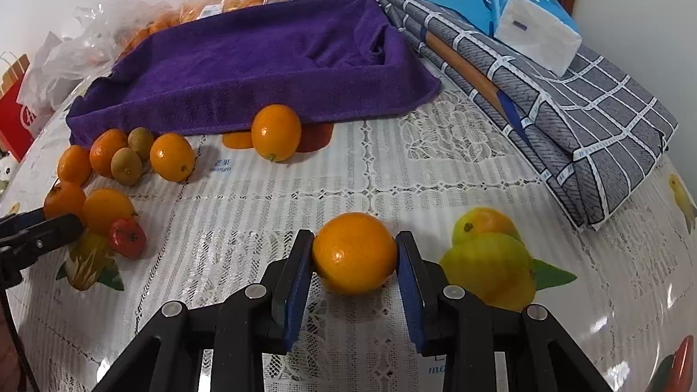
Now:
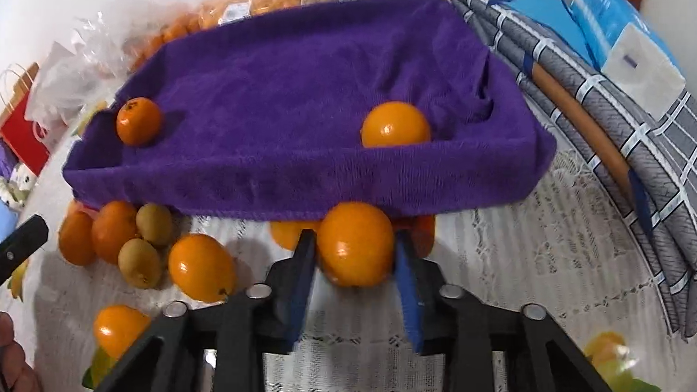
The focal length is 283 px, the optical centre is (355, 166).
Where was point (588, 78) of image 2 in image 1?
[461, 32]
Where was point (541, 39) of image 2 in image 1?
[430, 13]
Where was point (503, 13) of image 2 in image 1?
[407, 0]
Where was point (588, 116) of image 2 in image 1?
[462, 59]
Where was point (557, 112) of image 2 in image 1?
[445, 64]
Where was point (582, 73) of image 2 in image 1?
[457, 29]
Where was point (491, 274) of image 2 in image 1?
[371, 157]
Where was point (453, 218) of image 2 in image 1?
[347, 125]
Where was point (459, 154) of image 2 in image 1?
[341, 74]
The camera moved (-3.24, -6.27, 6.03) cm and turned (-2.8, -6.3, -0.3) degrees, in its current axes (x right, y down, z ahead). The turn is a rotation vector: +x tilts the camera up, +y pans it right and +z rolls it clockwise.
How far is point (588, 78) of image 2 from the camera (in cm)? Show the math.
In image 1: (461, 32)
Lens distortion: too large to triangulate
Depth by eye: about 11.8 cm
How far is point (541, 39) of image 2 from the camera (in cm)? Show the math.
In image 1: (430, 13)
Lens distortion: too large to triangulate
Depth by eye: about 14.4 cm
